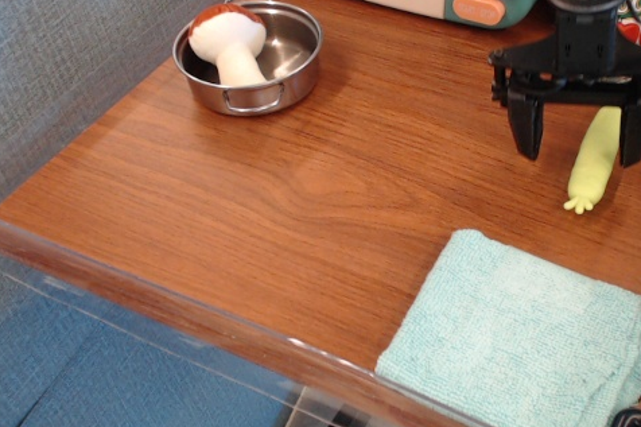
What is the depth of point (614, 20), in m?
0.40
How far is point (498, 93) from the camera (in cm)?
45.9
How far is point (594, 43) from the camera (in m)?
0.41
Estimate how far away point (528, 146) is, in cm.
47.2
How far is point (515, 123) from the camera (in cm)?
46.0
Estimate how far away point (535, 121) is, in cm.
46.4
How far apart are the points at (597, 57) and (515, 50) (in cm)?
4.8
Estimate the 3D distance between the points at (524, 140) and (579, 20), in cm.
8.7
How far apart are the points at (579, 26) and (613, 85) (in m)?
0.05
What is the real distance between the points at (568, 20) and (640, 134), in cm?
8.0
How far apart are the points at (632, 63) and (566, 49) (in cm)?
3.7
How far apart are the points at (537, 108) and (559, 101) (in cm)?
2.0
